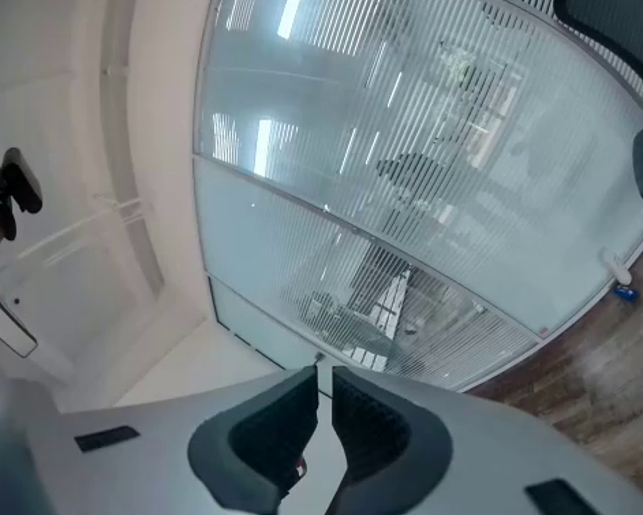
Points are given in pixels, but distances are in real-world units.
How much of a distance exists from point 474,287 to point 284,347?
5.018 ft

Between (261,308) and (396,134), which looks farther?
(261,308)

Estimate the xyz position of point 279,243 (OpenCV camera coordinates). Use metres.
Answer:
(-0.228, -0.074, 1.094)

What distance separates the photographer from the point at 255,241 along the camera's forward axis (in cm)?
117.3

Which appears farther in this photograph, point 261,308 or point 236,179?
point 261,308

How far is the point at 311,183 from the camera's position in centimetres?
83.9

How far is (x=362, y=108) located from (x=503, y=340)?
1.15m

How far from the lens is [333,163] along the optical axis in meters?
0.76

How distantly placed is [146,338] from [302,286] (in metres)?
2.54

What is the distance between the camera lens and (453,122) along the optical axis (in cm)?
51.0

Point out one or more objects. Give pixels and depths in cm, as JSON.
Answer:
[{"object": "blinds", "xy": [429, 159], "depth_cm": 60.1}]

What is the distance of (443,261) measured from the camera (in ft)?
2.41

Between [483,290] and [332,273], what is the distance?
68.4 cm

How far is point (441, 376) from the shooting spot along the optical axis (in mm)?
1028

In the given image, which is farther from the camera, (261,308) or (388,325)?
(261,308)

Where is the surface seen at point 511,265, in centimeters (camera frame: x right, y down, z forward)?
(70.3, 2.6, 60.4)

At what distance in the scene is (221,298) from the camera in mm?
1830

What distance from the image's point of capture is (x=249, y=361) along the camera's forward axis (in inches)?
81.82
